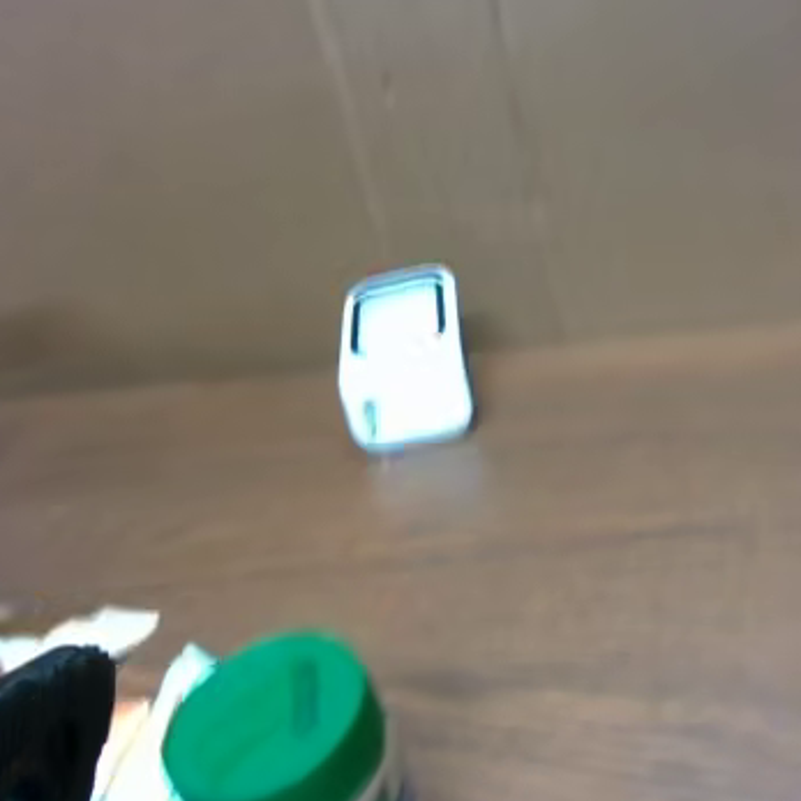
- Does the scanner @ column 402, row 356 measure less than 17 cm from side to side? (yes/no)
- Yes
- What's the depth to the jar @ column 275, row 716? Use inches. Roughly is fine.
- 9 in
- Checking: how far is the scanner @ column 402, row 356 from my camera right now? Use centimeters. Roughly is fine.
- 53 cm
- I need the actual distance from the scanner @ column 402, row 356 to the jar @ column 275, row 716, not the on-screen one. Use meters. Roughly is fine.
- 0.33 m
